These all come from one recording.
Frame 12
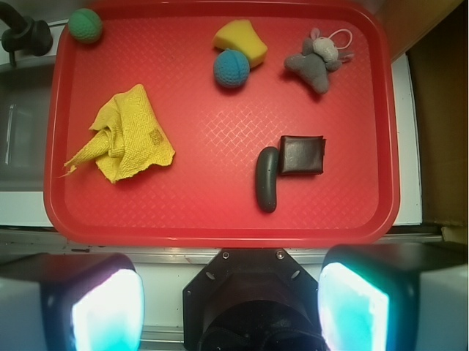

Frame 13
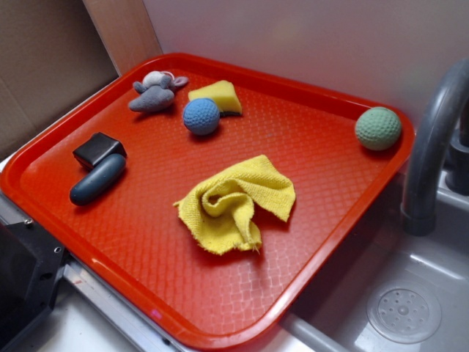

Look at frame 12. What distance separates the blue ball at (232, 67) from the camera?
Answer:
26.2cm
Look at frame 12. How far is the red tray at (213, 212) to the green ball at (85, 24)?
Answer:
27.2cm
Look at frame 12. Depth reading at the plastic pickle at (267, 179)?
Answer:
25.5cm
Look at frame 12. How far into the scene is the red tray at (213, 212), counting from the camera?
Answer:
27.9cm
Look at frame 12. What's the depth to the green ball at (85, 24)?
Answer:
27.2cm
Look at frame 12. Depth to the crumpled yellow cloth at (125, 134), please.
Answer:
24.4cm
